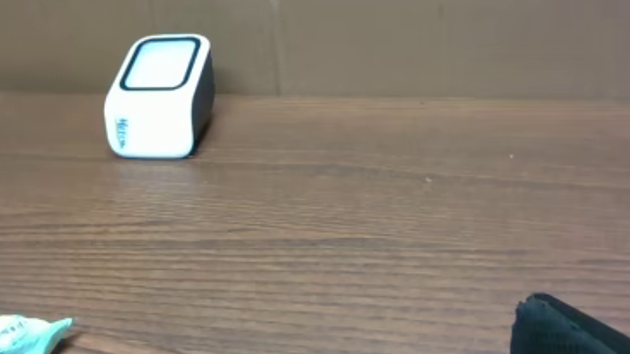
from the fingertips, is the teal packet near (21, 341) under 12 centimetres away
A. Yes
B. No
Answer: B
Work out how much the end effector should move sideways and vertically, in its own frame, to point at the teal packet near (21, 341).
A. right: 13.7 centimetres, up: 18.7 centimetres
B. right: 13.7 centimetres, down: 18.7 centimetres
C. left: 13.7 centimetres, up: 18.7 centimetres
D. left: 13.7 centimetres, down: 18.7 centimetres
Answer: D
